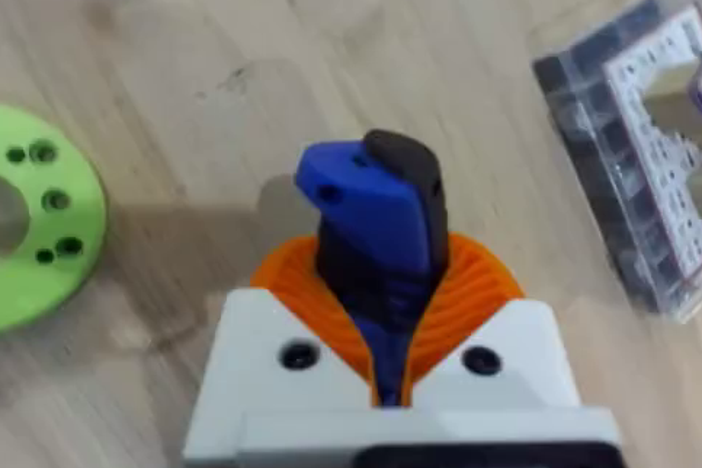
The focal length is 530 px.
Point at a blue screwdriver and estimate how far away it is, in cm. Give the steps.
Pixel: (369, 221)
Edges: (325, 281), (448, 252)
Apparent span = √((448 − 325)² + (281 − 252)²) = 126 px
True span ≈ 4.1 cm
Depth = focal length × true span / apparent span = 530 × 4.1 / 126 = 17.2 cm
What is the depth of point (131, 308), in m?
0.235
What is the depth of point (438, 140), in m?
0.303
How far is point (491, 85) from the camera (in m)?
0.318
